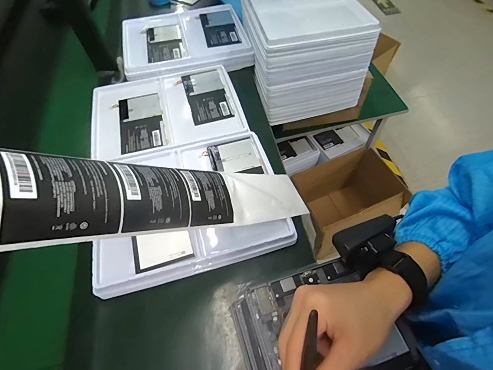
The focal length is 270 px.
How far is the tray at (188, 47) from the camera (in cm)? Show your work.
Edges: (122, 49), (248, 37)
Real size: about 34.2 cm
Apparent size = sqrt((248 - 122)^2 + (49 - 37)^2) = 127 px
Depth = focal length * real size / apparent size = 270 * 34.2 / 127 = 72.7 cm
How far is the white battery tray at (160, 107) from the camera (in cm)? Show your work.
Edges: (91, 126), (237, 96)
Real size: about 33.3 cm
Apparent size = sqrt((237 - 91)^2 + (126 - 96)^2) = 149 px
Depth = focal length * real size / apparent size = 270 * 33.3 / 149 = 60.3 cm
